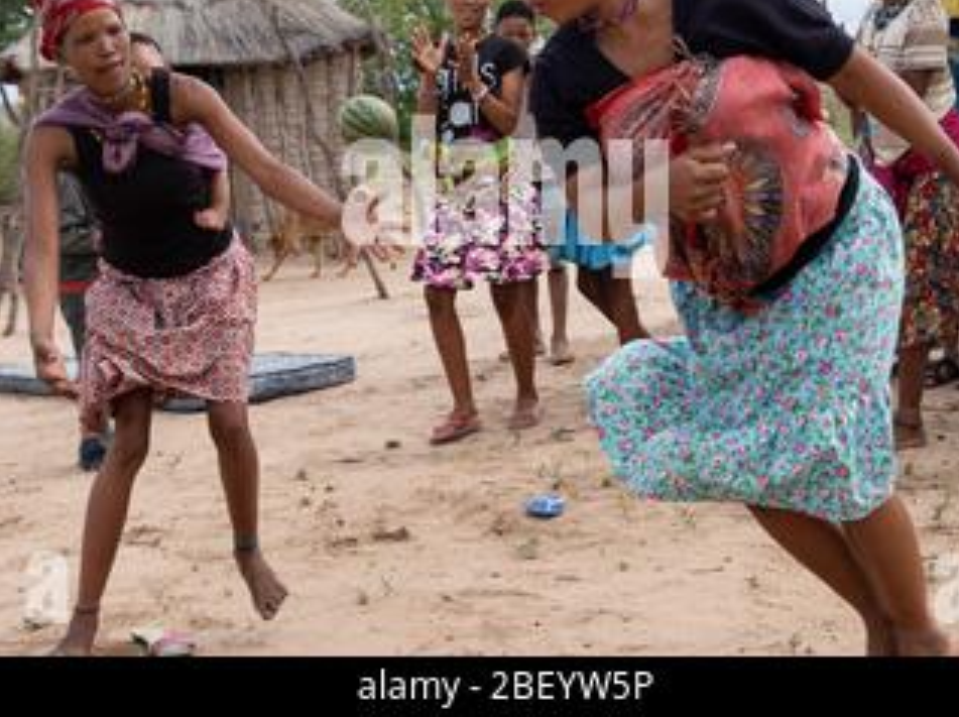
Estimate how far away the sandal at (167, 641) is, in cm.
394.0
